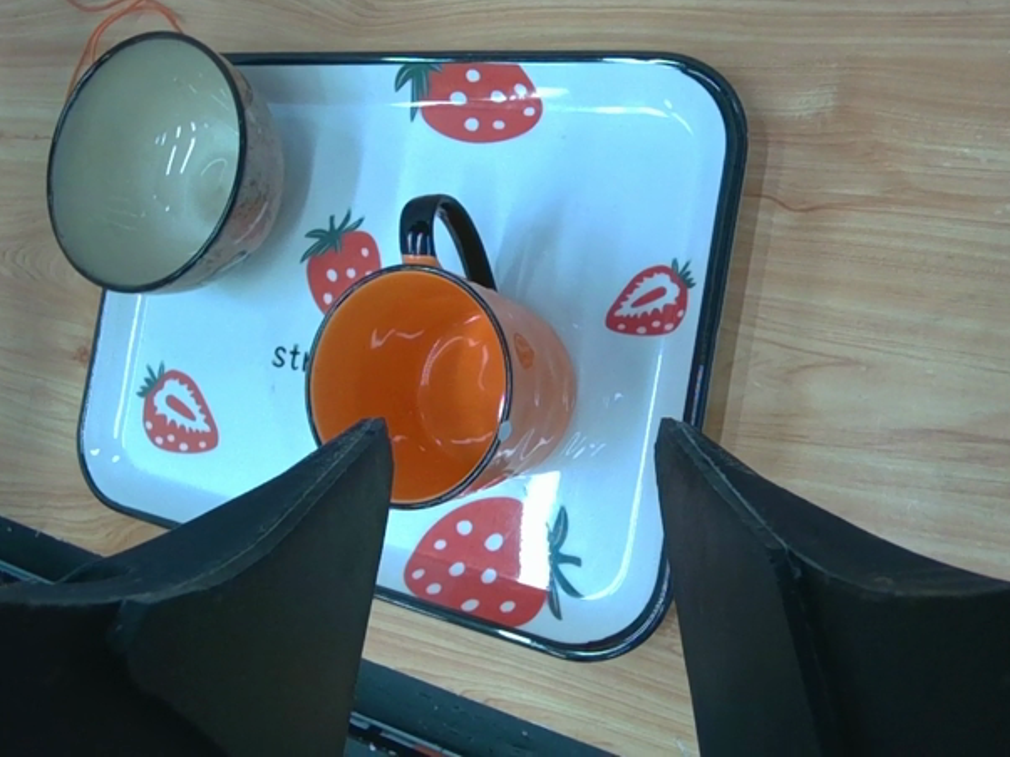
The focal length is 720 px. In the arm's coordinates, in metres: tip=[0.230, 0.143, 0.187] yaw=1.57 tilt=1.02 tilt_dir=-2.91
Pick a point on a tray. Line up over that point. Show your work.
Tray: at (598, 195)
Spot straight below the gripper: (671, 427)
Error right in the picture ≈ -0.030 m
Error up in the picture ≈ 0.106 m
Picture right, in the arm's axes = (cos(yaw), sin(yaw)) = (cos(1.57), sin(1.57)) = (0.001, 1.000)
Picture up, in the arm's axes = (-sin(yaw), cos(yaw)) = (-1.000, 0.001)
Move = error right · picture right + error up · picture up = -0.030 · (0.001, 1.000) + 0.106 · (-1.000, 0.001) = (-0.106, -0.030) m
New position = tip + move = (0.230, 0.143) + (-0.106, -0.030) = (0.124, 0.113) m
Distance to move = √((-0.106)² + (-0.030)²) = 0.110 m
Lined up to begin with (within 0.02 m)? 0.110 ≥ 0.02, so no
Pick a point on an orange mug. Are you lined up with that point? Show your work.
Orange mug: at (436, 355)
Spot straight below the gripper: (671, 427)
Error right in the picture ≈ -0.109 m
Error up in the picture ≈ 0.034 m
Picture right, in the arm's axes = (cos(yaw), sin(yaw)) = (cos(1.57), sin(1.57)) = (0.001, 1.000)
Picture up, in the arm's axes = (-sin(yaw), cos(yaw)) = (-1.000, 0.001)
Move = error right · picture right + error up · picture up = -0.109 · (0.001, 1.000) + 0.034 · (-1.000, 0.001) = (-0.034, -0.109) m
New position = tip + move = (0.230, 0.143) + (-0.034, -0.109) = (0.196, 0.034) m
Distance to move = √((-0.034)² + (-0.109)²) = 0.114 m
Lined up (within 0.02 m)? 0.114 ≥ 0.02, so no
